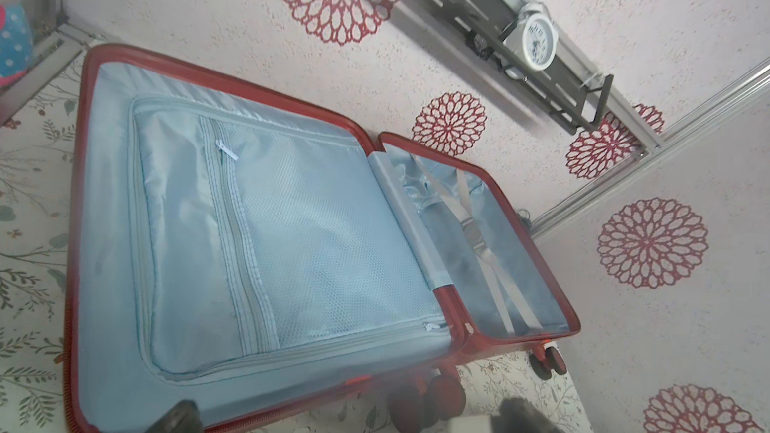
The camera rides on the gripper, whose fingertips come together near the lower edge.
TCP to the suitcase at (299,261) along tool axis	24.9 centimeters
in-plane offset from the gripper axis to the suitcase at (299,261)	left 6.7 centimeters and down 10.9 centimeters
